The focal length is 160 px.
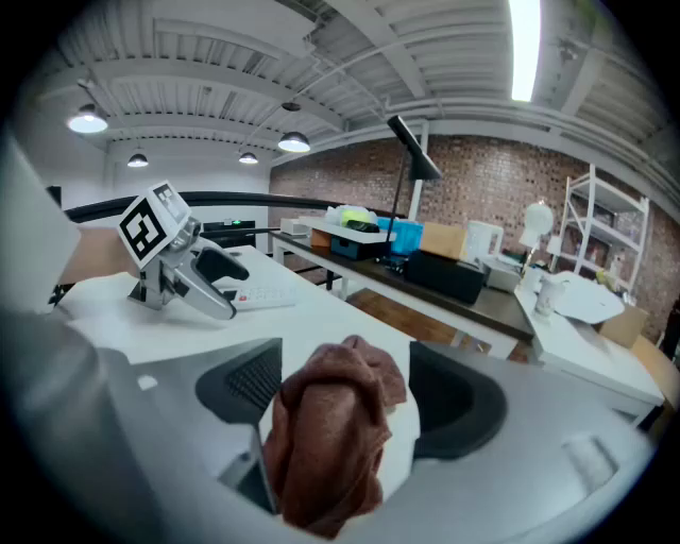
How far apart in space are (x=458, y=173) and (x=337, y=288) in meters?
2.280

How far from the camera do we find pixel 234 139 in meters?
3.856

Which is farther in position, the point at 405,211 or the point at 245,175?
the point at 245,175

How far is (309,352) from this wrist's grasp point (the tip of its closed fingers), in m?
0.085

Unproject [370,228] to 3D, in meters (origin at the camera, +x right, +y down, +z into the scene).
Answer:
(0.097, -0.125, 0.528)

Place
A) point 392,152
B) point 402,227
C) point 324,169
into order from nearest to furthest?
point 402,227, point 392,152, point 324,169

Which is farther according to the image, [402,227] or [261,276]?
[402,227]

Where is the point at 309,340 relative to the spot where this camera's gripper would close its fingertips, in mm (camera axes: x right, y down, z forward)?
(-33, 40, 82)

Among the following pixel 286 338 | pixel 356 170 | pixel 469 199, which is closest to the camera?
pixel 286 338

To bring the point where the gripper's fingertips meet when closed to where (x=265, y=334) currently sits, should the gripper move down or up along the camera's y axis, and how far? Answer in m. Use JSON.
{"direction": "down", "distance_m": 0.035}

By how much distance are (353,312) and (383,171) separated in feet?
9.912

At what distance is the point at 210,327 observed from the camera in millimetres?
176

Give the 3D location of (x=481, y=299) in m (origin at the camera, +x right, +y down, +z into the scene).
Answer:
(0.387, 0.091, 0.355)

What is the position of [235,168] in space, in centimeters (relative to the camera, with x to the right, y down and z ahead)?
(-371.1, -342.4, 451.6)

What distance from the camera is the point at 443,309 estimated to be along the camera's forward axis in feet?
1.179

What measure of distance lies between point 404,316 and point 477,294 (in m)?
1.333

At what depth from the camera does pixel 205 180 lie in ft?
13.015

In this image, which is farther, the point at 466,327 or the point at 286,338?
the point at 466,327

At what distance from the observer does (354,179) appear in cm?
304.0

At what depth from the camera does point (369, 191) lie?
286.4 centimetres

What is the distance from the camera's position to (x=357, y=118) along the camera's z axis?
2656mm

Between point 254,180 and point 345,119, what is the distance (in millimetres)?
4133

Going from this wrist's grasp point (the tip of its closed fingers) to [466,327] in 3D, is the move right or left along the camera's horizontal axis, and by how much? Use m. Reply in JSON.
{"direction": "right", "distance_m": 0.320}

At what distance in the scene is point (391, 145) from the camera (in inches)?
92.97

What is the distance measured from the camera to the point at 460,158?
169.9 centimetres

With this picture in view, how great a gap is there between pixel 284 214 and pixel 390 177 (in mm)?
3895

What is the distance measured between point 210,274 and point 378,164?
3170 mm
